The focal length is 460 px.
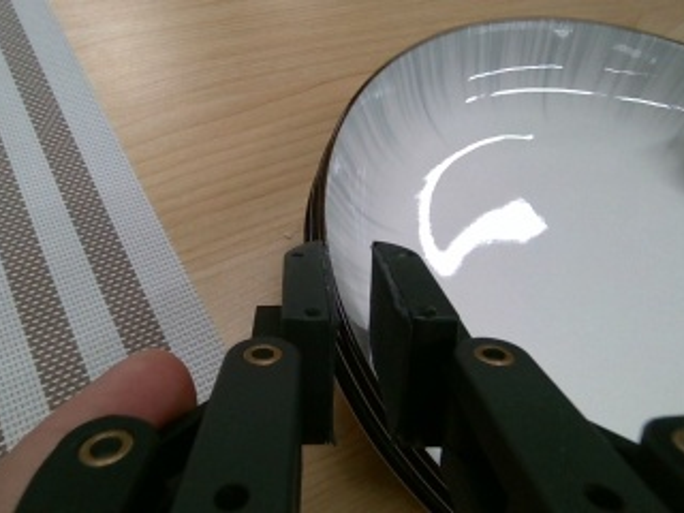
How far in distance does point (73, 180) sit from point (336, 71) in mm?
135

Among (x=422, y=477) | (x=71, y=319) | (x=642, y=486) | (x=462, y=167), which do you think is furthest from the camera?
(x=462, y=167)

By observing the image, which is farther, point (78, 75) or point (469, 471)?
point (78, 75)

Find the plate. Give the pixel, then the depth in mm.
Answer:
(584, 244), 173 mm

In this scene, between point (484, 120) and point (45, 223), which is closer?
point (45, 223)

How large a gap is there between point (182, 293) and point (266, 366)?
0.085 meters

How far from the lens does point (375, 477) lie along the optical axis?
0.129m

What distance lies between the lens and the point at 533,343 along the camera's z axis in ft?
0.494

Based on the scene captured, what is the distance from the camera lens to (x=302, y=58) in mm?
226

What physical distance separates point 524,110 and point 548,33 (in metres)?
0.027

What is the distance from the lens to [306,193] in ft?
0.586

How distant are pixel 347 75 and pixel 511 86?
0.275 feet

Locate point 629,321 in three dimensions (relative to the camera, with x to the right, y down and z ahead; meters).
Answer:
(0.095, 0.022, 0.160)

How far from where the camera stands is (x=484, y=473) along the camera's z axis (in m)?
0.063

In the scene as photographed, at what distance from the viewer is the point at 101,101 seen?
0.577ft

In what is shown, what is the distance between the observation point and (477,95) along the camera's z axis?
0.571ft

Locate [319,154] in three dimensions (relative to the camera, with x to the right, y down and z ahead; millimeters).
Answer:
(-10, -42, 192)

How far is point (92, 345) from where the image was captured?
125mm
